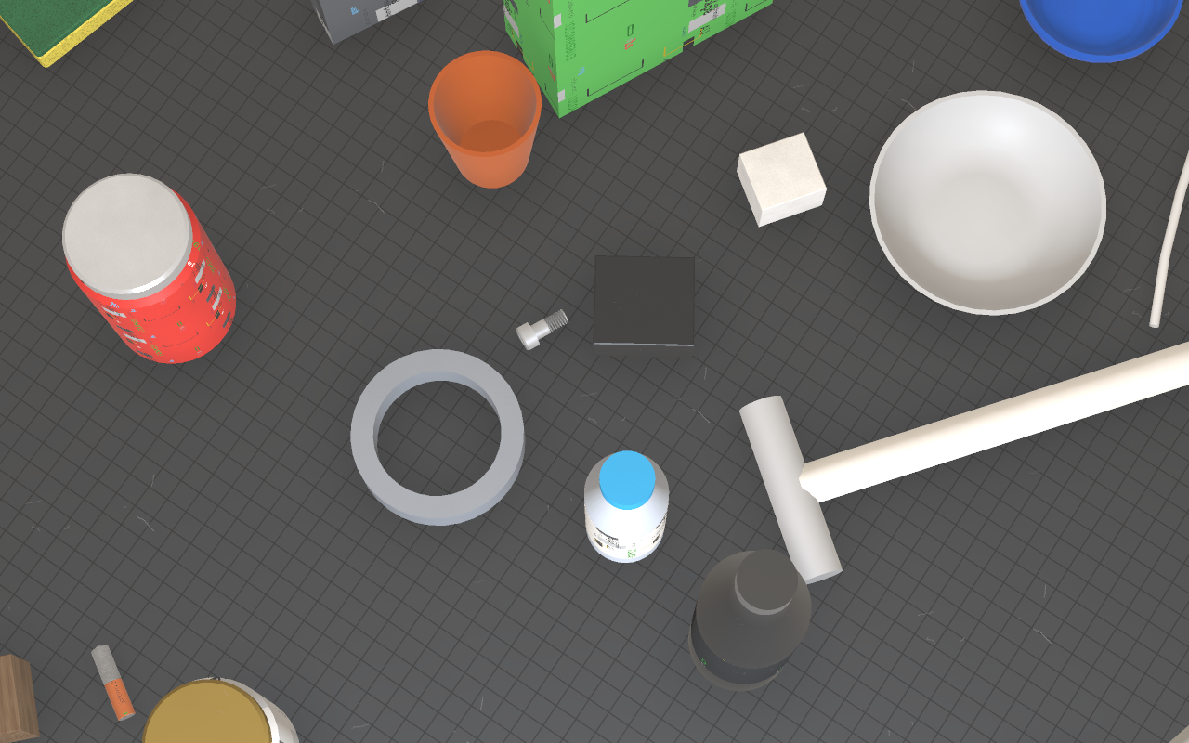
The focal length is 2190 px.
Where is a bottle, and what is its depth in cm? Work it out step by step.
Pixel: (749, 619)
Edge pixels: (696, 601), (803, 637)
Apparent size = √((803 - 696)² + (637 - 601)²) = 113 px
Real size ≈ 5.8 cm
Depth = focal length × real size / apparent size = 2190 × 5.8 / 113 = 112.4 cm
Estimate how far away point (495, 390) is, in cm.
130.3
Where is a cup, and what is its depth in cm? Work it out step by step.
Pixel: (486, 115)
Edge pixels: (457, 57), (524, 169)
Apparent size = √((524 - 457)² + (169 - 57)²) = 131 px
Real size ≈ 8.0 cm
Depth = focal length × real size / apparent size = 2190 × 8.0 / 131 = 133.7 cm
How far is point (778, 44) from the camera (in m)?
1.38
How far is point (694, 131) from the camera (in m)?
1.37
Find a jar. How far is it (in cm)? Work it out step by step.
Pixel: (149, 267)
Edge pixels: (94, 305), (205, 231)
Apparent size = √((205 - 94)² + (305 - 231)²) = 133 px
Real size ≈ 7.3 cm
Depth = focal length × real size / apparent size = 2190 × 7.3 / 133 = 120.2 cm
